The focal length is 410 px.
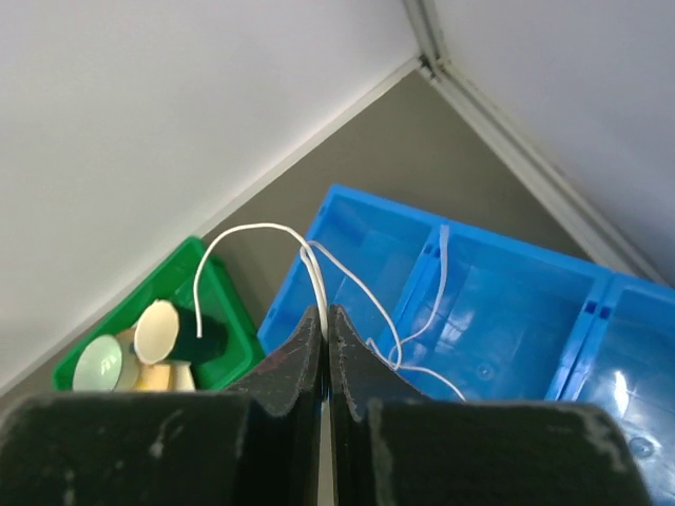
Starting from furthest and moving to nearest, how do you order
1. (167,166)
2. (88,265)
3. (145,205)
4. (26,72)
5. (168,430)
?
(88,265)
(145,205)
(167,166)
(26,72)
(168,430)

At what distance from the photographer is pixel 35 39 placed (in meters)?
0.44

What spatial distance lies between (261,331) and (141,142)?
328 mm

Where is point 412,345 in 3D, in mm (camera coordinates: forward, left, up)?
(501, -91, -107)

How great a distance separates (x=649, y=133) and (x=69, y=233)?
2.468 ft

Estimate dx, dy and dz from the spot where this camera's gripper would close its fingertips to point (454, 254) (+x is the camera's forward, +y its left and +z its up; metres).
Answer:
(0.316, -0.135, 0.022)

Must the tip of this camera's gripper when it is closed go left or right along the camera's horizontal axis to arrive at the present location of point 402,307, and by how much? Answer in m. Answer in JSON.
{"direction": "right", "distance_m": 0.068}

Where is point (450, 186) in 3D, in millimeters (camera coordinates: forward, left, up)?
(557, -153, 95)

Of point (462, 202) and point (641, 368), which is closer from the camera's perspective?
point (641, 368)

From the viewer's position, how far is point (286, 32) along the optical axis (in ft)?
1.78

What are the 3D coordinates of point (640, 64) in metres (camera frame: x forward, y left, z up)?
(0.287, -0.213, 0.135)

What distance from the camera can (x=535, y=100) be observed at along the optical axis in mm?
468

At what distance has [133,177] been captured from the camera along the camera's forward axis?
0.62 meters

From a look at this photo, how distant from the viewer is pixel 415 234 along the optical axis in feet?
1.64

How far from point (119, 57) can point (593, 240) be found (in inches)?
23.66

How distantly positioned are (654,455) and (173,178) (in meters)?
0.69

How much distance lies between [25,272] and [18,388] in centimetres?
33.8

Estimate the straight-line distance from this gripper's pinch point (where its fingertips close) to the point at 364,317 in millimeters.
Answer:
407

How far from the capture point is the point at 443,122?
593 mm

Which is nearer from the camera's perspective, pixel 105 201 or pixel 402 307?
pixel 402 307

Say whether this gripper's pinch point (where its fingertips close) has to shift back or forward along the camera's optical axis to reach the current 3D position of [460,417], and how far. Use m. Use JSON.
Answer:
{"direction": "back", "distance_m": 0.116}

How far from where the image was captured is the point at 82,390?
25.17 inches

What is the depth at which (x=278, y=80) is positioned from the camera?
0.60 m

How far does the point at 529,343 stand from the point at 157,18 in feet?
1.83

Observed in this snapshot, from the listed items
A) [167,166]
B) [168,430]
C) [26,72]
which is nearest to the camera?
[168,430]

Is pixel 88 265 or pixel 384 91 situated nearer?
pixel 384 91

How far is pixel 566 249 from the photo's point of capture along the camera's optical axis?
1.544 ft
